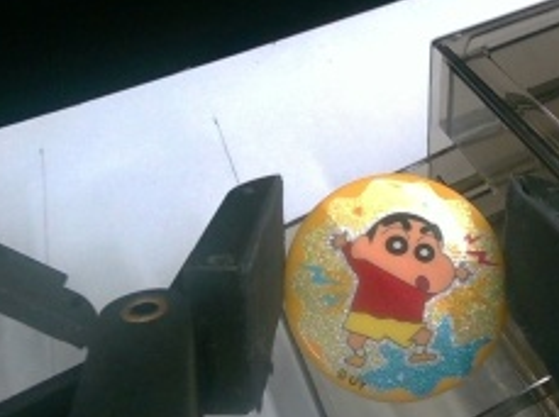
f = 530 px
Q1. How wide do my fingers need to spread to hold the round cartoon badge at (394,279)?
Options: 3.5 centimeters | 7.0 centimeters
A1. 3.5 centimeters

